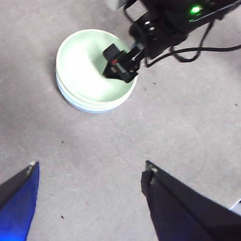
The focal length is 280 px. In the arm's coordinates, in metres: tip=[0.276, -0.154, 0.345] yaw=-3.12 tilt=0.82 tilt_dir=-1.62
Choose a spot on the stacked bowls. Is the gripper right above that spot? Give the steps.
Stacked bowls: pixel (90, 75)
Going straight down, the gripper lands at: (77, 227)
Error right in the picture ≈ 0.019 m
Error up in the picture ≈ 0.255 m
Picture right, in the arm's axes = (cos(yaw), sin(yaw)) = (cos(-3.12), sin(-3.12)) = (-1.000, -0.022)
Picture up, in the arm's axes = (-sin(yaw), cos(yaw)) = (0.022, -1.000)
Move = error right · picture right + error up · picture up = 0.019 · (-1.000, -0.022) + 0.255 · (0.022, -1.000) = (-0.013, -0.255) m
Goal = tip + move = (0.276, -0.154) + (-0.013, -0.255) = (0.263, -0.409) m
Length of the move = √((-0.013)² + (-0.255)²) = 0.255 m
Lined up (within 0.02 m)? 0.255 ≥ 0.02, so no
